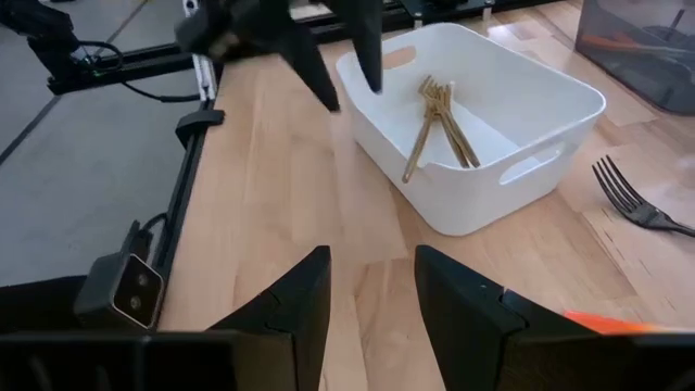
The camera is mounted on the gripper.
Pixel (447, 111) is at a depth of 14.4 in.
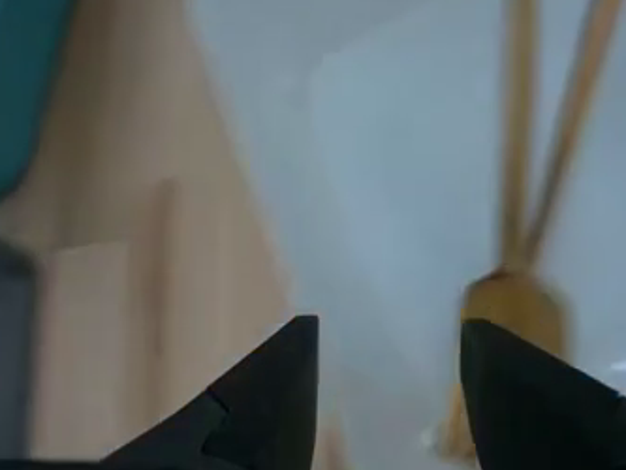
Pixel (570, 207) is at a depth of 8.4 in.
